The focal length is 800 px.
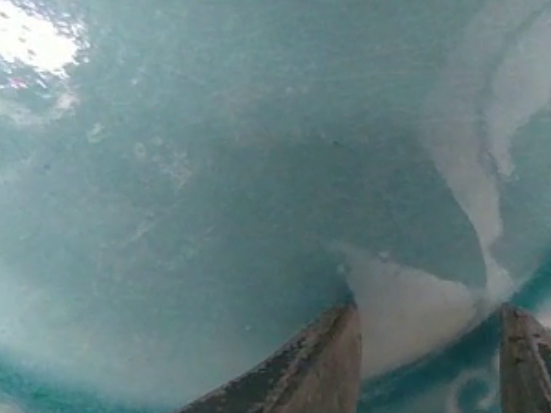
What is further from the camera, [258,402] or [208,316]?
[208,316]

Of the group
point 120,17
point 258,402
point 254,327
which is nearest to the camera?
point 258,402

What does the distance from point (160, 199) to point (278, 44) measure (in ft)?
0.110

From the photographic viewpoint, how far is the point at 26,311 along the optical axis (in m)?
0.152

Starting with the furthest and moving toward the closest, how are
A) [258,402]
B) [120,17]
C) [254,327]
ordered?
[254,327]
[120,17]
[258,402]

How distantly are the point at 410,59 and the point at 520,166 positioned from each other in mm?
29

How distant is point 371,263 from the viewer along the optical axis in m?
0.150

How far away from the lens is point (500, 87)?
138mm

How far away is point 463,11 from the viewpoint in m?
0.134

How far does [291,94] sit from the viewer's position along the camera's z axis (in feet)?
0.458

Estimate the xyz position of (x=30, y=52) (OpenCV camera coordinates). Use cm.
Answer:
(-3.7, -2.4, 13.6)

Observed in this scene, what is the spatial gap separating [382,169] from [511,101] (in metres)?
0.026

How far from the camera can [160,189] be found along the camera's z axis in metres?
0.144

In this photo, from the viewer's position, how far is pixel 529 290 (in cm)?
15.0

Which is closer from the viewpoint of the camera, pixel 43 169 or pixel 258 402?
pixel 258 402

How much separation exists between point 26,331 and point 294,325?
47 millimetres

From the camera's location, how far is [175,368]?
0.517 ft

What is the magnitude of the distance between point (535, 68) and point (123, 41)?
69 millimetres

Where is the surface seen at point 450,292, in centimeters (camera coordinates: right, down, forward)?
(3.4, 1.7, 15.2)

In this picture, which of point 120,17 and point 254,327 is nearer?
point 120,17

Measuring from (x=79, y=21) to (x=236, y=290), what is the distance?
5.3cm

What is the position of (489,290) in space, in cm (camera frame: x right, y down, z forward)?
(4.2, 1.7, 15.1)

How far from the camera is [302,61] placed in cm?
13.8
